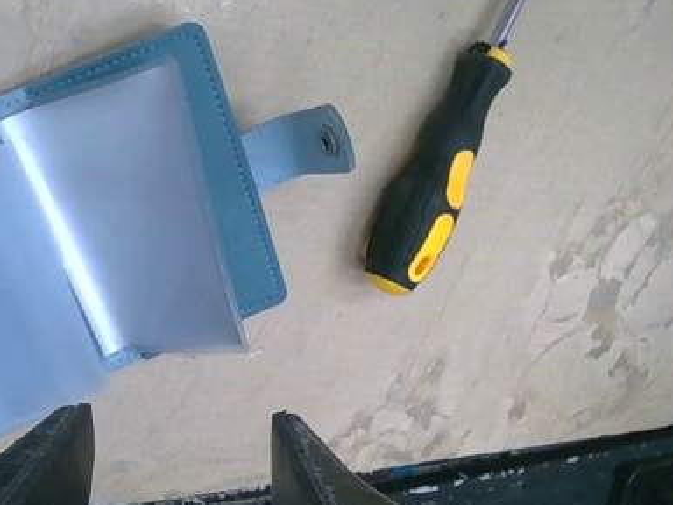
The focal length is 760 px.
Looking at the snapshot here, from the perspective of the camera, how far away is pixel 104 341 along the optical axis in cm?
24.5

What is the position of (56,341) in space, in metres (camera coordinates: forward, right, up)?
(0.235, -0.091, -0.029)

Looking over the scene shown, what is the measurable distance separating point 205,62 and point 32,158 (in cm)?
6.1

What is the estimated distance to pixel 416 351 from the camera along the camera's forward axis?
357 mm

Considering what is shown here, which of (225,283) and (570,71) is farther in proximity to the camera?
(570,71)

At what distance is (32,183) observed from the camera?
0.219m

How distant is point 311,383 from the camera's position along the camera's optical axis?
1.067 feet

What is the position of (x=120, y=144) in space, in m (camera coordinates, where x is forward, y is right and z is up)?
(0.232, -0.068, 0.034)

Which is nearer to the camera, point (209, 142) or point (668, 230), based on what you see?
point (209, 142)

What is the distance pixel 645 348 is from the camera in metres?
0.468

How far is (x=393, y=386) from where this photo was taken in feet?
1.165

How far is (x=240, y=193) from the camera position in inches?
9.99

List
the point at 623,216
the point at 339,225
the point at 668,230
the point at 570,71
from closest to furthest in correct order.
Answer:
the point at 339,225
the point at 570,71
the point at 623,216
the point at 668,230

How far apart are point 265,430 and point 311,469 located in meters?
0.218

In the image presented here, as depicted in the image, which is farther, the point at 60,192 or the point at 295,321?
the point at 295,321

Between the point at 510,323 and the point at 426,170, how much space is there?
0.400 feet

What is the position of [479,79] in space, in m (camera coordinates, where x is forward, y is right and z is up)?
(0.307, 0.053, 0.066)

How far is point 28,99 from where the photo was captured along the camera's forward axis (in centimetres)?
21.7

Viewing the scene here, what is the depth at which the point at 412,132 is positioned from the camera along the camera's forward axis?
317 mm

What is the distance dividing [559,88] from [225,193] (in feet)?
0.598

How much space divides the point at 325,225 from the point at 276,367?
0.062m

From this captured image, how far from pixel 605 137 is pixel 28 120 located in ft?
0.919

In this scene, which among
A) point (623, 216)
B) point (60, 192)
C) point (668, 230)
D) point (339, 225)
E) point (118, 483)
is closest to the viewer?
point (60, 192)
